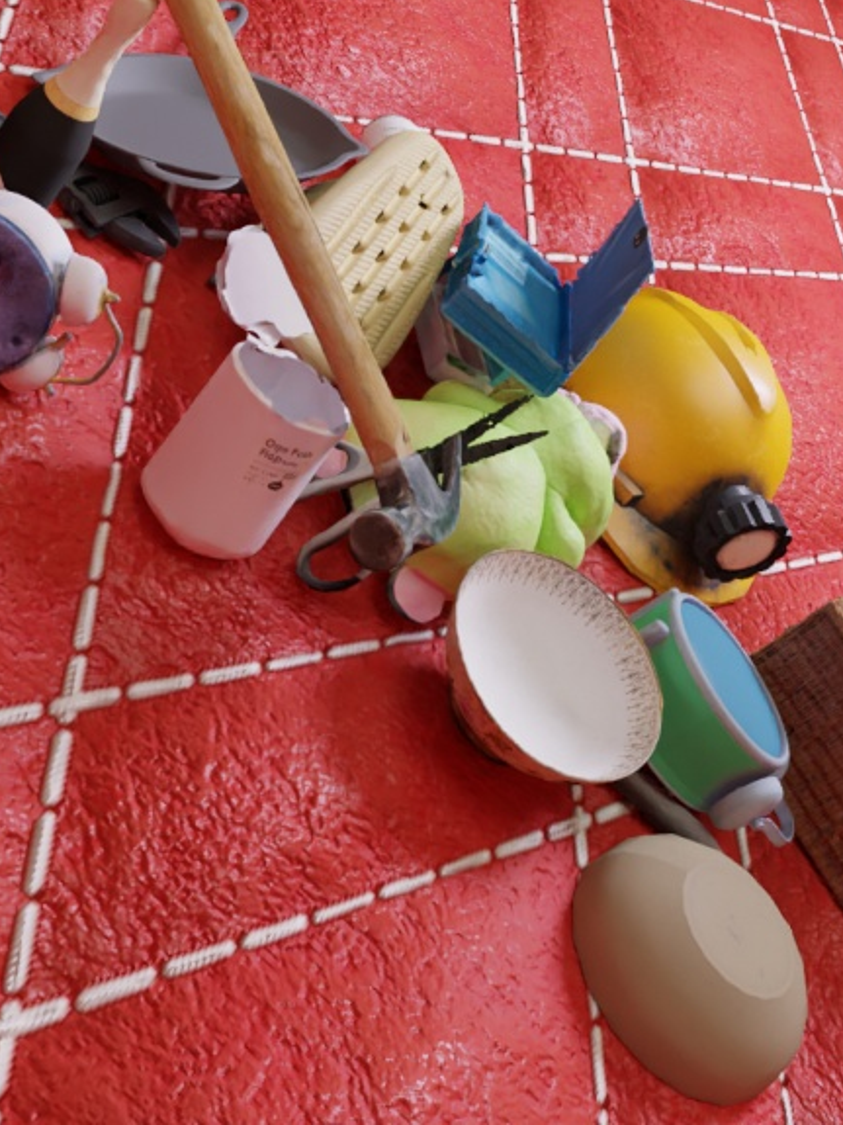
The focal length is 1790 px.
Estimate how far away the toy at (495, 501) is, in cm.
108.2
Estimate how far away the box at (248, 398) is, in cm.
96.8
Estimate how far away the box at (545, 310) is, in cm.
116.9
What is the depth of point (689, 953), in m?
0.953
